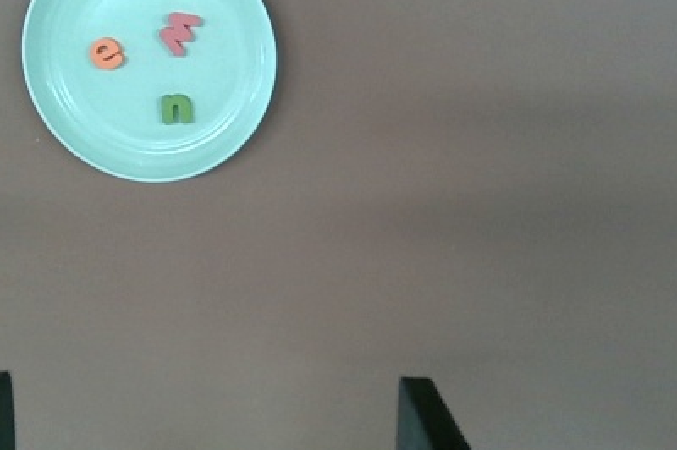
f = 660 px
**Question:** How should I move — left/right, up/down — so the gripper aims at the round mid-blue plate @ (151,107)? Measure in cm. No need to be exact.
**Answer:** left: 7 centimeters, up: 5 centimeters

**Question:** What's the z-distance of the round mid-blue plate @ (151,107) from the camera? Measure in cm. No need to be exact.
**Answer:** around 54 centimeters

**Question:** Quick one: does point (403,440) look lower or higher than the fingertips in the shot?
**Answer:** lower

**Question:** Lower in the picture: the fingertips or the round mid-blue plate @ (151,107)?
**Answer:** the fingertips

